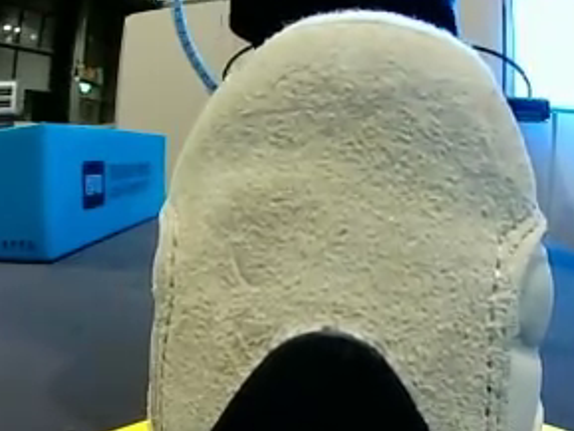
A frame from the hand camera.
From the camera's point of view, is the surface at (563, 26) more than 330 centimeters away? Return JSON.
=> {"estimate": false}
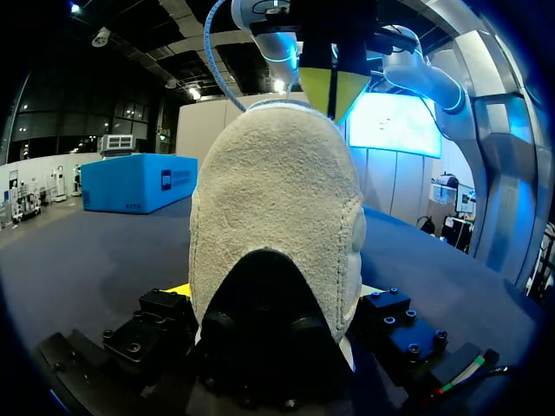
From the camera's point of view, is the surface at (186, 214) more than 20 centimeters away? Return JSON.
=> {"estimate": true}
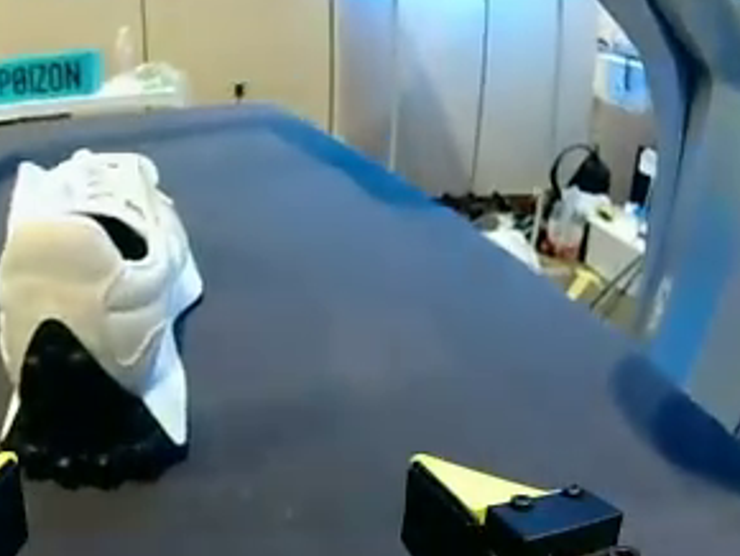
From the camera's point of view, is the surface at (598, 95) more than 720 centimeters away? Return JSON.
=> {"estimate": false}
